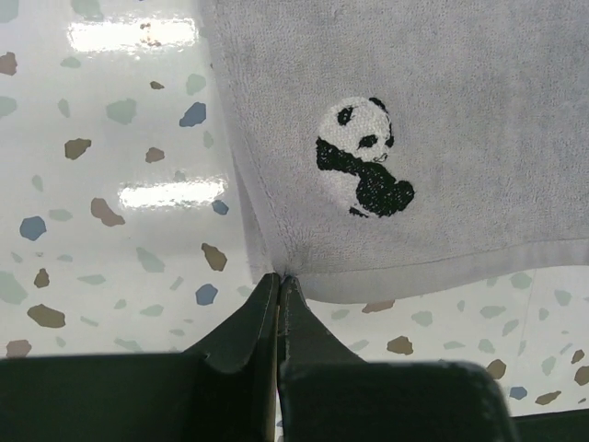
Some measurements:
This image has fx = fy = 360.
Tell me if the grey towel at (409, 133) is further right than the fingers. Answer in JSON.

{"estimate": true}

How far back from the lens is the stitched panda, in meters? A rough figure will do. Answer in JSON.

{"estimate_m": 0.18}

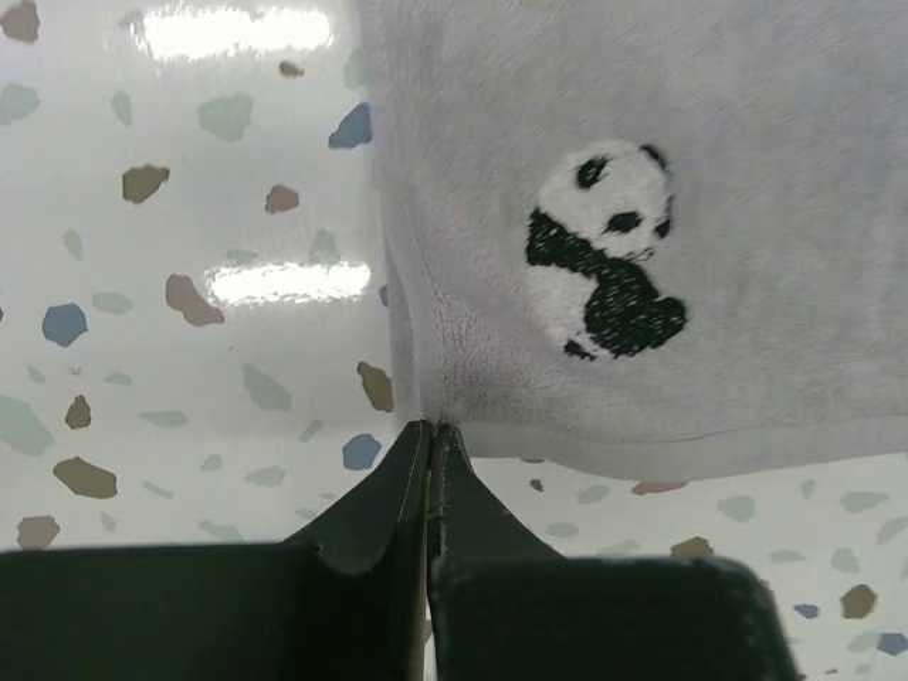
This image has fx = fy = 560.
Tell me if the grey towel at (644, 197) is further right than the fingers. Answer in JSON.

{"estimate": true}

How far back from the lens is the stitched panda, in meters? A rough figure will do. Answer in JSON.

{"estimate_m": 0.15}

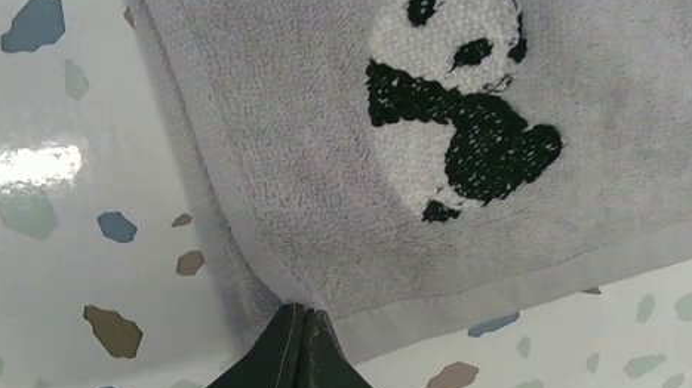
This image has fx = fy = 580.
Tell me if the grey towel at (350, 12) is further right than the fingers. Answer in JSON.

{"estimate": true}

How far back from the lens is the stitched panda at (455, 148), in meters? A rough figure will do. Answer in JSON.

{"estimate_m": 0.15}

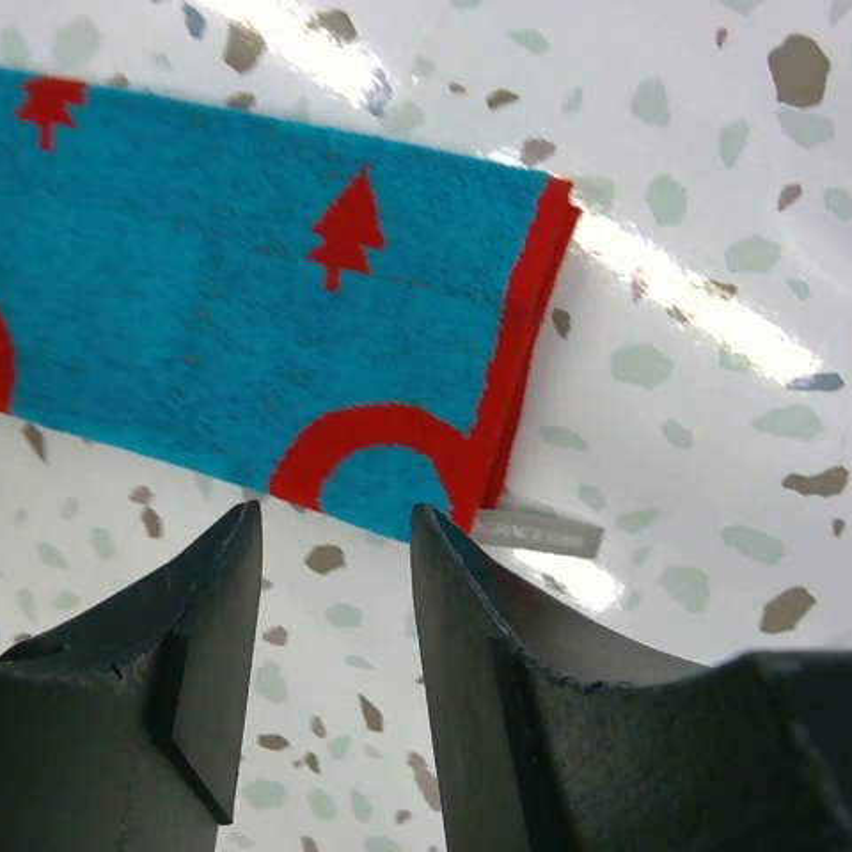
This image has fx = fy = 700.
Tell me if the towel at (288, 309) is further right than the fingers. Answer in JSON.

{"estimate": false}

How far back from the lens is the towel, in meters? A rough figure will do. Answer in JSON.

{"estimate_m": 0.24}

